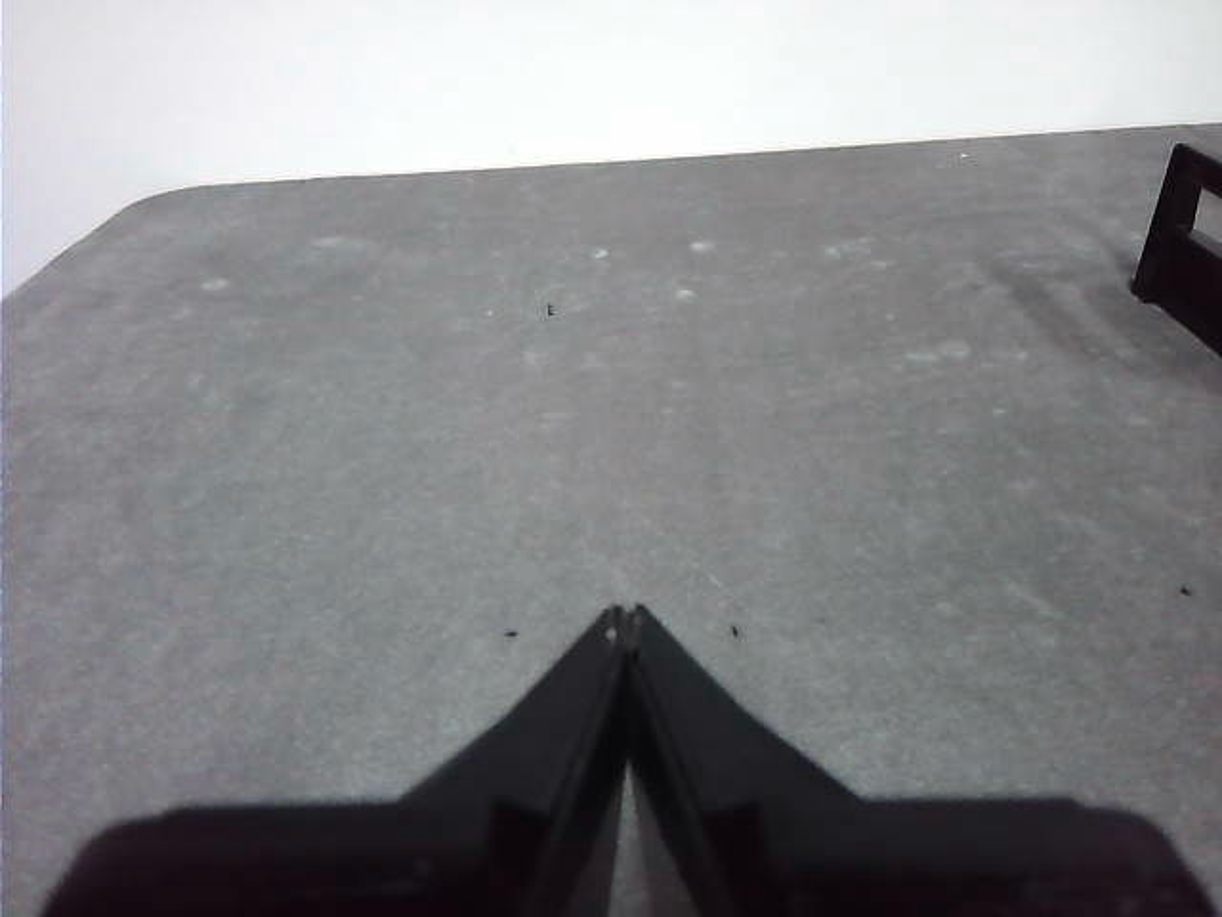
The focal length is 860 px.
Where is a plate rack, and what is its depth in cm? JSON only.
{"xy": [1180, 249], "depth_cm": 42.6}
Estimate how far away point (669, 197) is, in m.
0.630
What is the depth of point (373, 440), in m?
0.384
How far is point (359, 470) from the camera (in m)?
0.365
